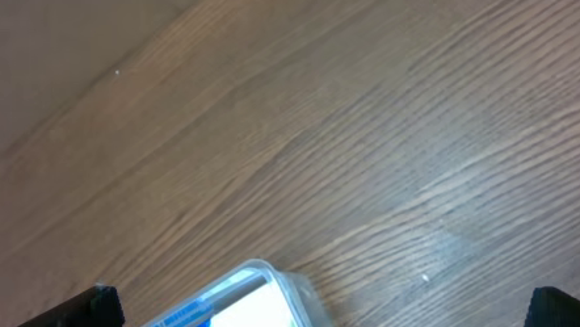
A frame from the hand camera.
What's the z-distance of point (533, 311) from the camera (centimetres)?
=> Looks like 8.9 centimetres.
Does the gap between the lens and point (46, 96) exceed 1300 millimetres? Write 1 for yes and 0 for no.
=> 0
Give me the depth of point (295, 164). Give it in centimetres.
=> Its depth is about 46.3 centimetres.
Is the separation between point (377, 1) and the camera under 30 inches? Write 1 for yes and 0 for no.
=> 1
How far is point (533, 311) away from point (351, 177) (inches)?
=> Just about 13.5 inches.
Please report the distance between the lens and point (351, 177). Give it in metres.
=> It's roughly 0.433 metres from the lens.
